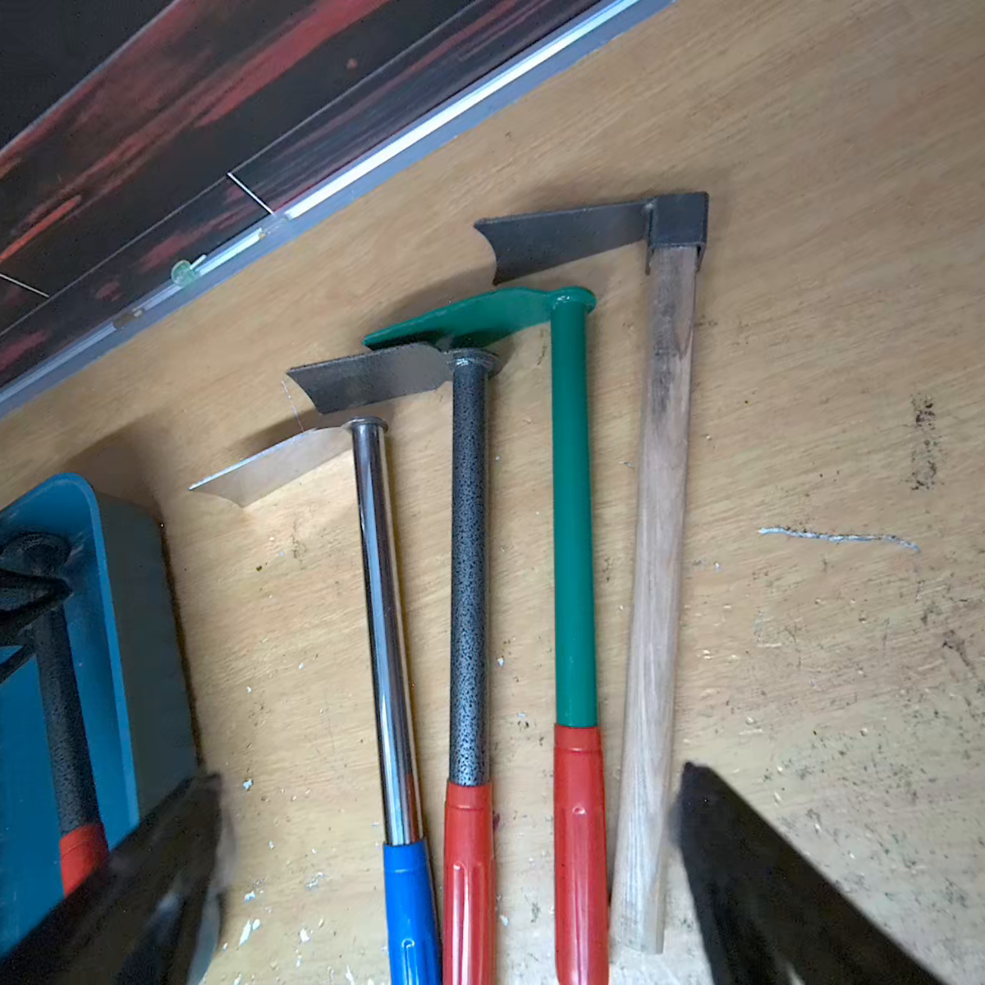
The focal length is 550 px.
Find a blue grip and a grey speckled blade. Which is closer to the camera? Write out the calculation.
Blue grip: at (410, 887), depth ~ 30.0 cm
Grey speckled blade: at (355, 381), depth ~ 35.4 cm
Compare the depths: 30.0 < 35.4
Closer: blue grip
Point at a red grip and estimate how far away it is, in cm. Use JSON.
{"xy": [579, 753], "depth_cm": 27.8}
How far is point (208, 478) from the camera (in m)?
0.410
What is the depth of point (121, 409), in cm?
51.8
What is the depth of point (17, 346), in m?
0.573
